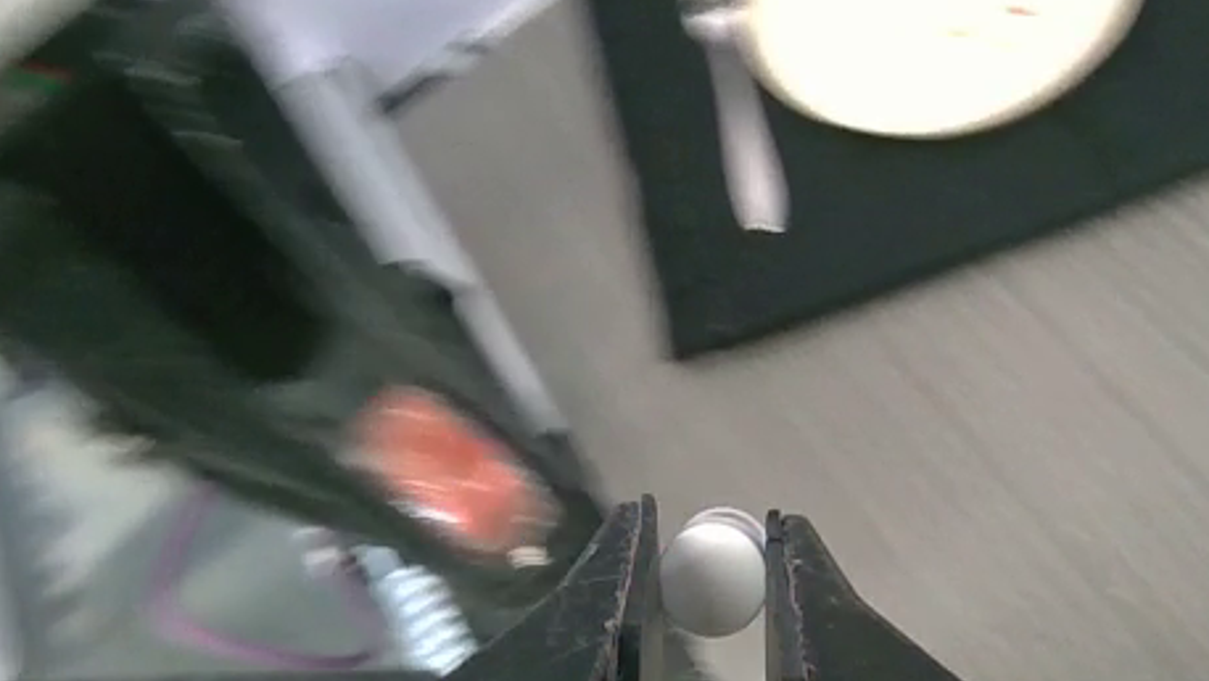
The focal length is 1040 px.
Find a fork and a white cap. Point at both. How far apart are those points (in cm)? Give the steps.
Fork: at (724, 101), depth: about 58.6 cm
White cap: at (711, 571), depth: about 14.0 cm
Gap across the image: about 19.9 cm
Depth gap = 58.6 - 14.0 = 44.6 cm
Distance = sqrt(gap across the image^2 + depth gap^2) = sqrt(19.9^2 + 44.6^2) = 48.8 cm
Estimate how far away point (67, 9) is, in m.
0.180
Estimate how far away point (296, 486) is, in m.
0.211
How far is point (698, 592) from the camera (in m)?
0.141
